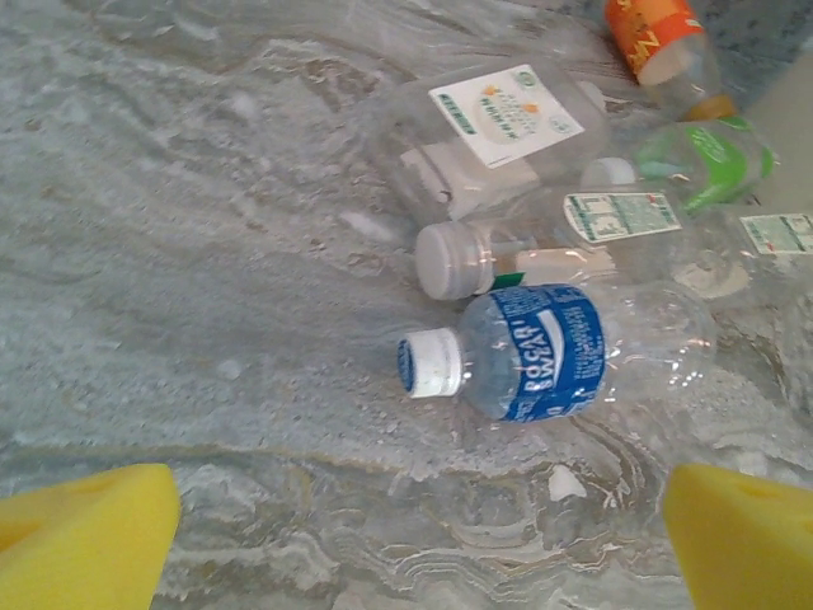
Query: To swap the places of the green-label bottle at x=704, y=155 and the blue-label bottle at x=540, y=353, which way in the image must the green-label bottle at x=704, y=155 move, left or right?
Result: Left.
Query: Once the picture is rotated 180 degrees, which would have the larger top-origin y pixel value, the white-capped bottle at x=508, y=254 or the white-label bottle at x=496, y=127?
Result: The white-label bottle.
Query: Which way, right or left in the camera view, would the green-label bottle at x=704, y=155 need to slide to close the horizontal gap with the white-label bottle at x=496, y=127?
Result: Left.
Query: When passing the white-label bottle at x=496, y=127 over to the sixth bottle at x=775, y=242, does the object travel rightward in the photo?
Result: Yes.
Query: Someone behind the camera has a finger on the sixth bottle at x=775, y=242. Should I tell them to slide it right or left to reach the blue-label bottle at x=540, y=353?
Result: Left.
